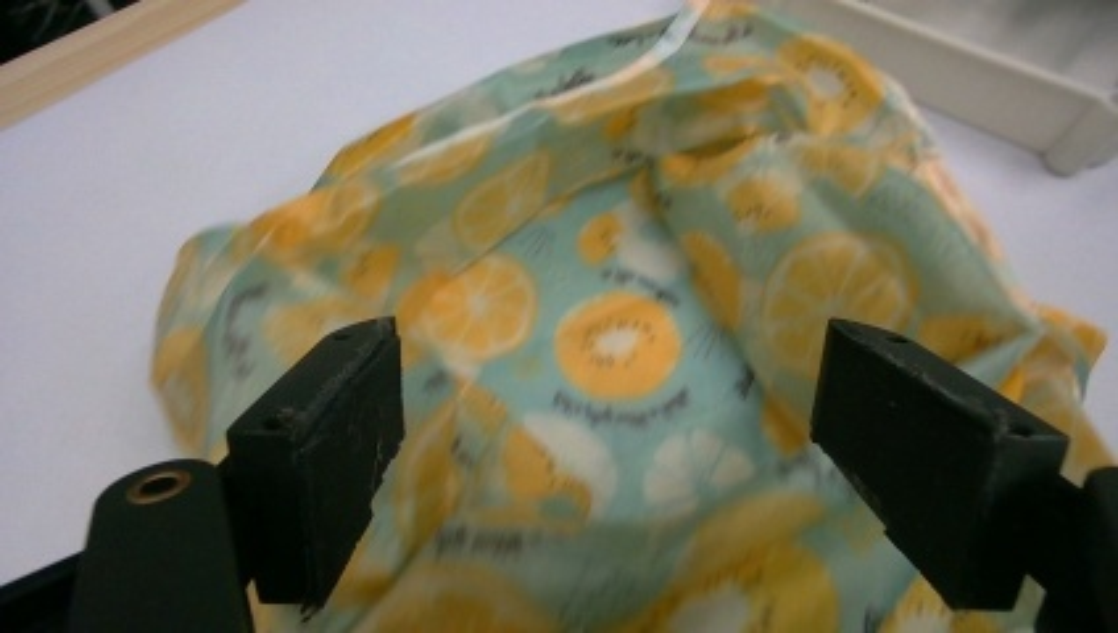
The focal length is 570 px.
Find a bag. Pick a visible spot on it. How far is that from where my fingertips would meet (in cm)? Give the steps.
Where the fingertips would meet: at (608, 354), depth ≈ 11.4 cm
Bag: at (634, 357), depth ≈ 21.9 cm
Ahead = object depth − fingertip depth = 21.9 − 11.4 = 10.5 cm
Right of the fingertips ≈ 1.9 cm
Down from the fingertips ≈ 0.8 cm
Distance = √(ahead² + right² + down²) = √(10.5² + 1.9² + 0.8²) = 10.7 cm
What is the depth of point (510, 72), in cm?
20.9
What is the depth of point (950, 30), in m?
0.328
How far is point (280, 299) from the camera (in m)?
0.164
